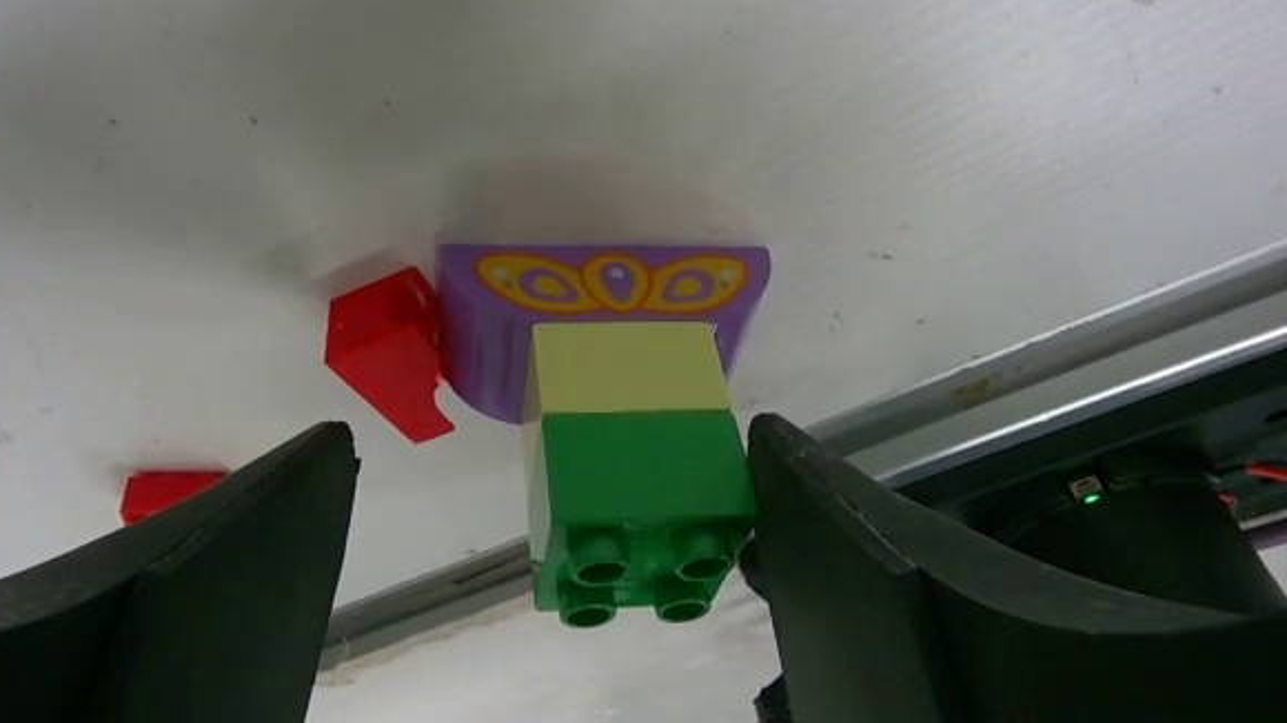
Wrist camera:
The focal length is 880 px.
**the spot where the purple brick @ 500,291 is: what camera-relative move (left/right, up/down, forward/back) gets the green brick @ 644,497 there? Report lengths in cm.**
Left: 2.4 centimeters / up: 3.1 centimeters / forward: 2.5 centimeters.

**Does the green brick @ 644,497 need to move down or up in the image so that it reaches the lime brick @ 593,369?**
Up.

